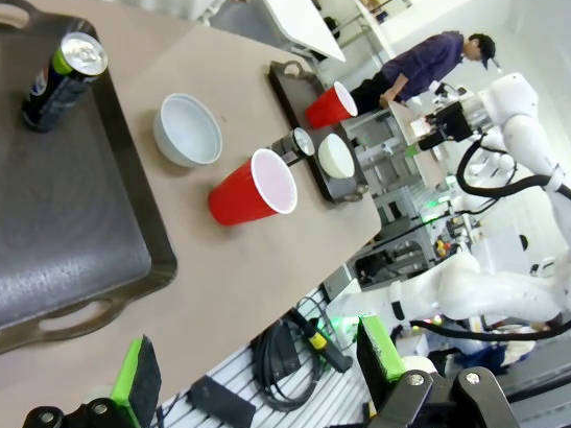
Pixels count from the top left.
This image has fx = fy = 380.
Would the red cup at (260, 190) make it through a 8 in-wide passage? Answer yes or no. Yes
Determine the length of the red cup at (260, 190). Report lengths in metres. 0.127 m
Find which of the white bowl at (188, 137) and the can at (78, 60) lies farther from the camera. The white bowl
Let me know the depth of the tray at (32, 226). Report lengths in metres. 0.344 m
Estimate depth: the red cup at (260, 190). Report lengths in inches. 20.5 in
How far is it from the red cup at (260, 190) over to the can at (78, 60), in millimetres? 296 mm
